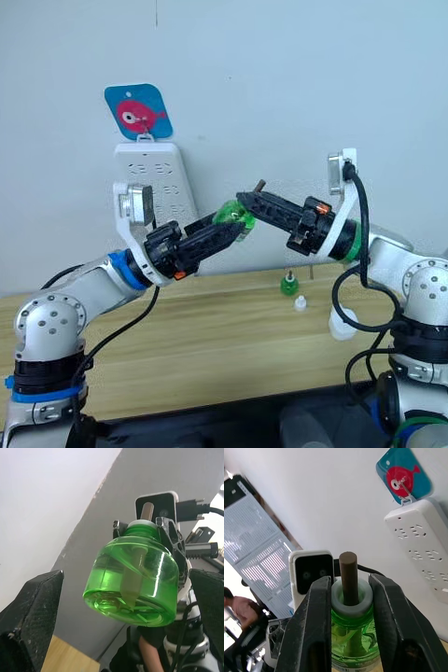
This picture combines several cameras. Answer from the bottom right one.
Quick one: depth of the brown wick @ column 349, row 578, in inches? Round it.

3 inches.

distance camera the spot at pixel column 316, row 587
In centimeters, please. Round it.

8 centimeters.

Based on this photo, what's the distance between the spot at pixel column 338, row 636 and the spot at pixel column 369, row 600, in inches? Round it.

1 inch.

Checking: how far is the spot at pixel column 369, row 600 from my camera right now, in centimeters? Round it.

9 centimeters.

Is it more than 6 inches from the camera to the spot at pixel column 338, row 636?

No.

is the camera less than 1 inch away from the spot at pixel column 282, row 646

No.

